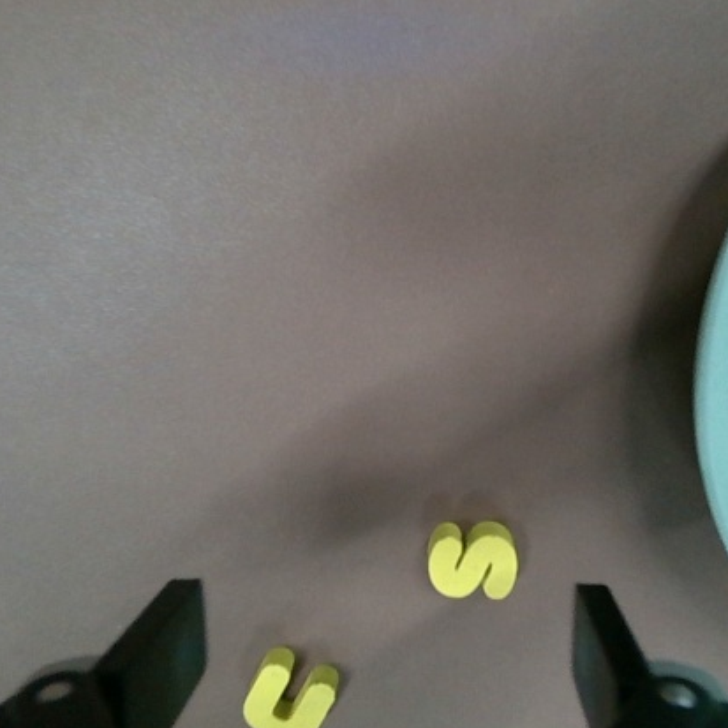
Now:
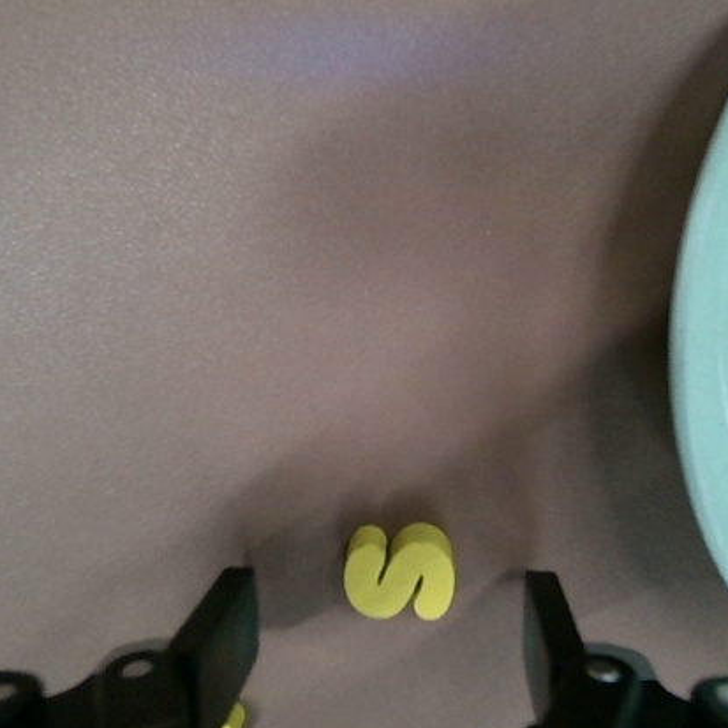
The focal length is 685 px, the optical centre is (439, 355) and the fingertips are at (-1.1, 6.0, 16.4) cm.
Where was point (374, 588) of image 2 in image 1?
[451, 572]
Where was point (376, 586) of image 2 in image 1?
[453, 570]
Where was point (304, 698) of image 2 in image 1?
[389, 661]
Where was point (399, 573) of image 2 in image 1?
[472, 561]
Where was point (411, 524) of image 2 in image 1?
[480, 519]
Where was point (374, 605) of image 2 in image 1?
[451, 586]
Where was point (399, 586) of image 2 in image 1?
[472, 571]
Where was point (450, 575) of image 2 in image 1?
[513, 562]
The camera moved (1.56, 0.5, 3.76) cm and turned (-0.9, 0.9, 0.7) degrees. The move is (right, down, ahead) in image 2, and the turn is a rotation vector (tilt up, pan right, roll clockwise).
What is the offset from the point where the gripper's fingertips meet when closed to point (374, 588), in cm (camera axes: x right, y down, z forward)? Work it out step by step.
Match in image 1: (451, 572)
Lens distortion: small
With the camera's turn undone = (451, 572) rotated by (0.9, -0.9, -0.7) degrees = (443, 560)
Parallax in x = 443 − 374 = 69 px
Pixels from centre = 443 − 439 = 4 px
Depth = (focal length × move right − pixels from centre × move ahead) ÷ parallax = (685 × 1.56 − 4 × 3.76) ÷ 69 = (1068.6 − 15.04) ÷ 69 = 1053.56 ÷ 69 = 15.3 cm
Right of the camera = (x − centre x) × depth ÷ focal length = (374 − 439) × 15.3 ÷ 685 = -1.5 cm
Down from the camera = (y − centre y) × depth ÷ focal length = (588 − 355) × 15.3 ÷ 685 = 5.2 cm
From the fingertips = (right, down, depth) − fingertips = (-1.5, 5.2, 15.3) − (-1.1, 6.0, 16.4) = (-0.4, -0.8, -1.1) cm
Between the fingers? yes
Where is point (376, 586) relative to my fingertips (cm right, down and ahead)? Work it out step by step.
Match in image 1: (453, 570)
Lens distortion: small
With the camera's turn undone = (453, 570) rotated by (0.9, -0.9, -0.7) degrees = (445, 558)
Parallax in x = 445 − 376 = 69 px
Pixels from centre = 445 − 439 = 6 px
Depth = (focal length × move right − pixels from centre × move ahead) ÷ parallax = (685 × 1.56 − 6 × 3.76) ÷ 69 = (1068.6 − 22.56) ÷ 69 = 1046.04 ÷ 69 = 15.2 cm
Right of the camera = (x − centre x) × depth ÷ focal length = (376 − 439) × 15.2 ÷ 685 = -1.4 cm
Down from the camera = (y − centre y) × depth ÷ focal length = (586 − 355) × 15.2 ÷ 685 = 5.1 cm
From the fingertips = (right, down, depth) − fingertips = (-1.4, 5.1, 15.2) − (-1.1, 6.0, 16.4) = (-0.3, -0.9, -1.2) cm
Between the fingers? yes
